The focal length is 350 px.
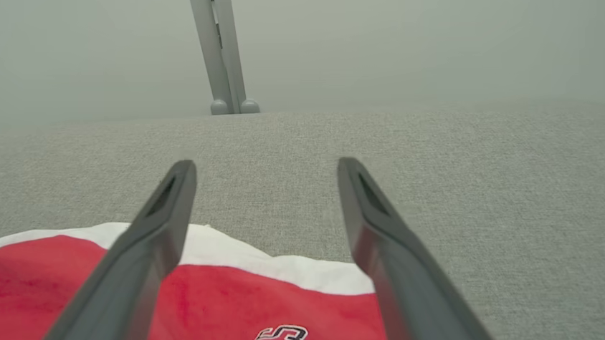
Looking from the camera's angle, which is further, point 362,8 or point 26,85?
point 26,85

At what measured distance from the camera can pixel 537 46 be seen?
65.4 cm

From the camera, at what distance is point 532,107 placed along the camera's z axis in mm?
412

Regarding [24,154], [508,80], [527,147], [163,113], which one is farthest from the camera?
[163,113]

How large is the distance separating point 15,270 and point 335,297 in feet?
0.62

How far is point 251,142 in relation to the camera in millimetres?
375

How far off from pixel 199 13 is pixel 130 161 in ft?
1.32

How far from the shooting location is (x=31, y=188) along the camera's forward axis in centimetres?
32.7

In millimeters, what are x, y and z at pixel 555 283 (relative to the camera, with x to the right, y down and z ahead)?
(151, 67, 237)

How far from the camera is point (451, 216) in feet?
0.92

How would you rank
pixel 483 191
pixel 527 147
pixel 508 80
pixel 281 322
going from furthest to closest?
pixel 508 80
pixel 527 147
pixel 483 191
pixel 281 322

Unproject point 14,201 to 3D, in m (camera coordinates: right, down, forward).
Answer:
(-0.279, 0.032, 0.311)

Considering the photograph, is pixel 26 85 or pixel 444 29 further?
pixel 26 85

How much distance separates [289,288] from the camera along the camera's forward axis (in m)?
0.22

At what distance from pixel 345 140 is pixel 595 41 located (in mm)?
569

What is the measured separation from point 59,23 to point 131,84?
0.607 feet

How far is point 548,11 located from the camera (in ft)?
2.02

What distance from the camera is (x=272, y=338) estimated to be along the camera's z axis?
0.602 ft

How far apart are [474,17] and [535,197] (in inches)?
17.64

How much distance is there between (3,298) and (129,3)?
2.007 ft

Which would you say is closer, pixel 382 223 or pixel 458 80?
pixel 382 223

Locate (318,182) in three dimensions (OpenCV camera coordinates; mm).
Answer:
(14, 11, 314)

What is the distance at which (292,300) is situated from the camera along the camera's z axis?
0.20 m
